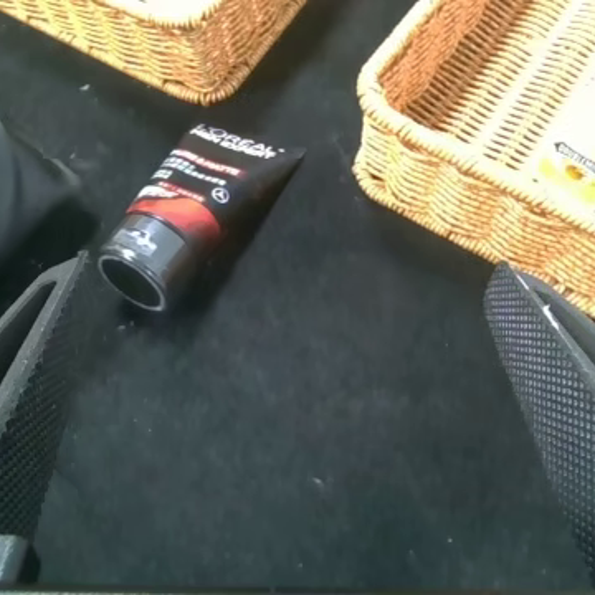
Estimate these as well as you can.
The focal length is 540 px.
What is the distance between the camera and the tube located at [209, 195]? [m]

Roughly 0.28 m.

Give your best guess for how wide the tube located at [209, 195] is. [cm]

I'd put it at 5 cm.

